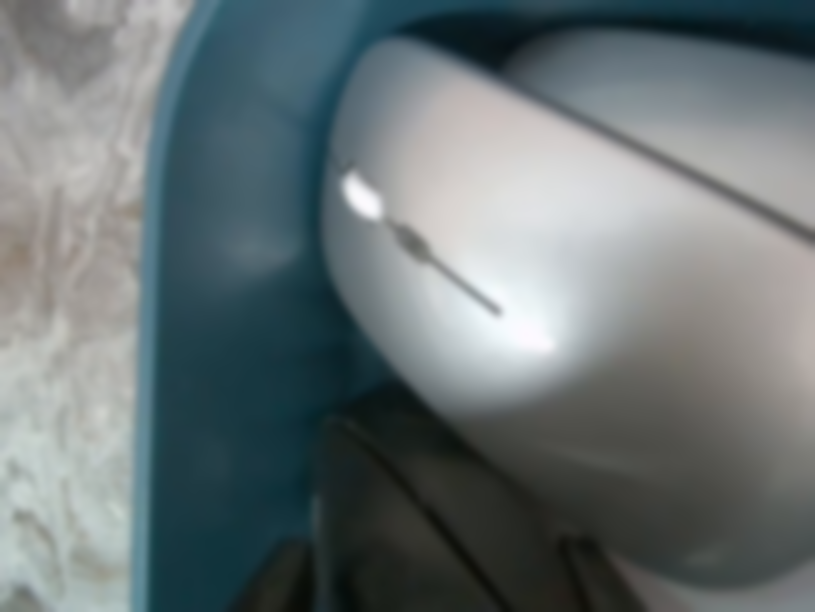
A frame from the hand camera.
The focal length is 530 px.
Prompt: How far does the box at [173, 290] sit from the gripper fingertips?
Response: about 0.070 metres

